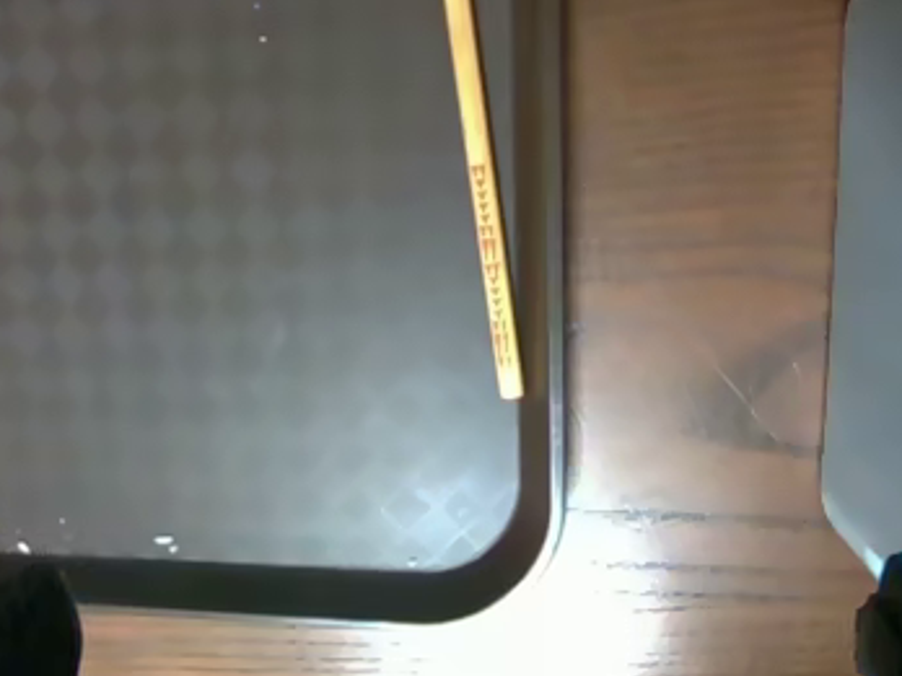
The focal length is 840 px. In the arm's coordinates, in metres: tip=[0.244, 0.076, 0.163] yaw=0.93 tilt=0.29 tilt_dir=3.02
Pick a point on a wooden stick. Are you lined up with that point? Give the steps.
Wooden stick: at (467, 94)
Where the gripper would land: (539, 342)
Error right in the image ≈ -0.023 m
Error up in the image ≈ 0.075 m
Image right, in the arm's axes = (cos(yaw), sin(yaw)) = (cos(0.93), sin(0.93)) = (0.598, 0.802)
Image up, in the arm's axes = (-sin(yaw), cos(yaw)) = (-0.802, 0.598)
Move = error right * image right + error up * image up = -0.023 * (0.598, 0.802) + 0.075 * (-0.802, 0.598) = (-0.074, 0.026) m
Target = tip + move = (0.244, 0.076) + (-0.074, 0.026) = (0.170, 0.102) m
Distance to move = sqrt((-0.074)^2 + 0.026^2) = 0.078 m
Lined up (within 0.02 m)? 0.078 >= 0.02, so no
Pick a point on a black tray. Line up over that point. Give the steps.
Black tray: at (63, 110)
Where the gripper would land: (539, 342)
Error right in the image ≈ -0.155 m
Error up in the image ≈ 0.072 m
Image right, in the arm's axes = (cos(yaw), sin(yaw)) = (cos(0.93), sin(0.93)) = (0.598, 0.802)
Image up, in the arm's axes = (-sin(yaw), cos(yaw)) = (-0.802, 0.598)
Move = error right * image right + error up * image up = -0.155 * (0.598, 0.802) + 0.072 * (-0.802, 0.598) = (-0.150, -0.081) m
Target = tip + move = (0.244, 0.076) + (-0.150, -0.081) = (0.094, -0.005) m
Distance to move = sqrt((-0.150)^2 + (-0.081)^2) = 0.170 m
Lined up already (within 0.02 m)? 0.170 >= 0.02, so no
